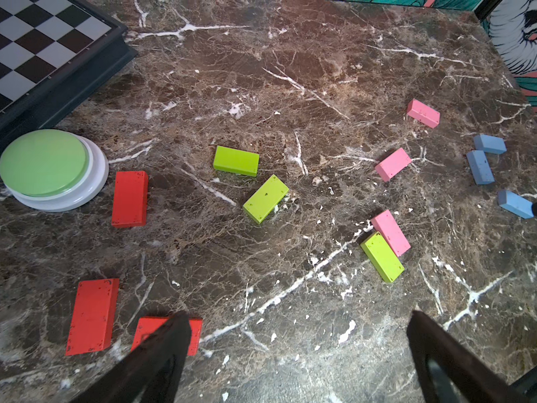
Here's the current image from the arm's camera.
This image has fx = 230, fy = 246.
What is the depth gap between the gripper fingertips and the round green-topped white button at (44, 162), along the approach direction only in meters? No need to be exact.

0.16

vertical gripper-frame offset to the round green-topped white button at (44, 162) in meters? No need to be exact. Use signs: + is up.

0.01

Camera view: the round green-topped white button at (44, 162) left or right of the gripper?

left

